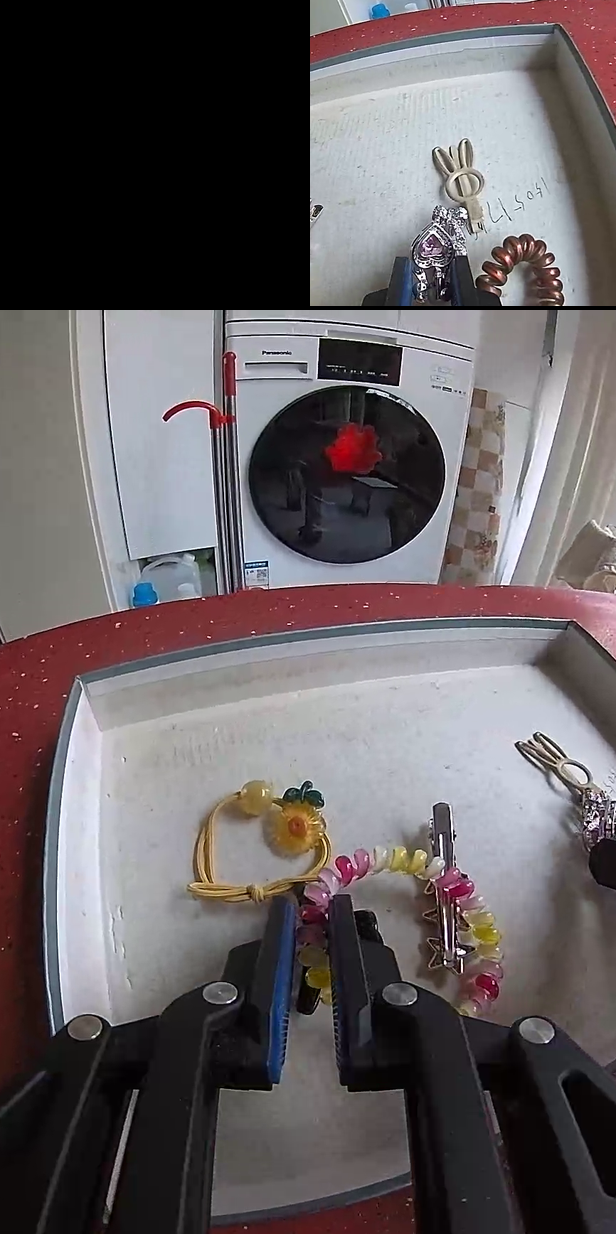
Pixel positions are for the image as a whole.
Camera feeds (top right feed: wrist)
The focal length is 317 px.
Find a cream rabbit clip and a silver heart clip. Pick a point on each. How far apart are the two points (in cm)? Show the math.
Cream rabbit clip: at (460, 176), depth ≈ 15.7 cm
Silver heart clip: at (435, 256), depth ≈ 12.9 cm
Offset in the image plane ≈ 3.7 cm
Depth offset = 15.7 − 12.9 = 2.8 cm
Distance = √(offset in the image plane² + depth offset²) = √(3.7² + 2.8²) = 4.6 cm
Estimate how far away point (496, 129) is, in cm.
17.3
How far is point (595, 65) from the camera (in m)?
0.190
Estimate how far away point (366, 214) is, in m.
0.163
